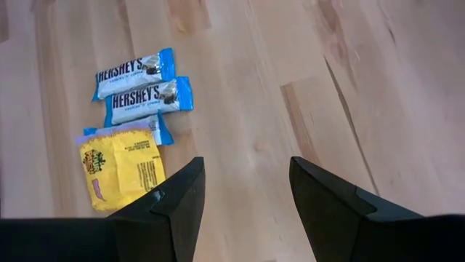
Does the blue-white candy packet near (150, 69) lie within pixel columns width / 2 to width?
A: yes B: no
B
From the wrist camera's view, if the gripper slides left, is it moving toward or away from the yellow candy packet near (120, 153)?
A: away from B: toward
B
